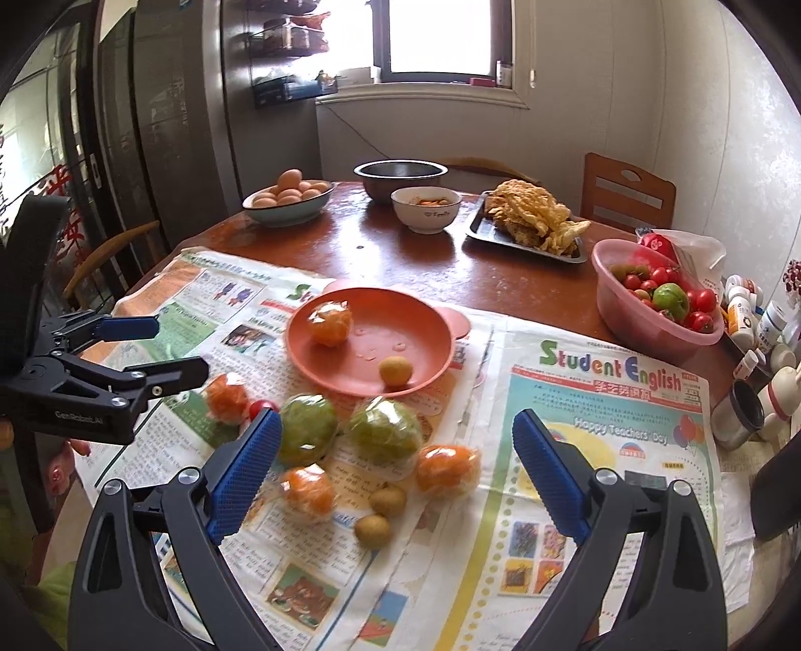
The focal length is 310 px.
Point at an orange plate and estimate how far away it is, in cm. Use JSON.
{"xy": [416, 321], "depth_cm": 30.3}
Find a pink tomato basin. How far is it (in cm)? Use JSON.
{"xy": [656, 301], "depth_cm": 25.1}
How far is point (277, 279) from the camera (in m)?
0.381
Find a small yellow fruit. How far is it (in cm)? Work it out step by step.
Position in the image: (396, 371)
Edge pixels: (378, 371), (412, 371)
Span in pixels = 412 - 378 = 34 px
Real span ≈ 2.7 cm
Distance from the camera = focal length × real span / span in pixels = 310 × 2.7 / 34 = 24.6 cm
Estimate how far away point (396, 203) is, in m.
0.453
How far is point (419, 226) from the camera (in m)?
0.465
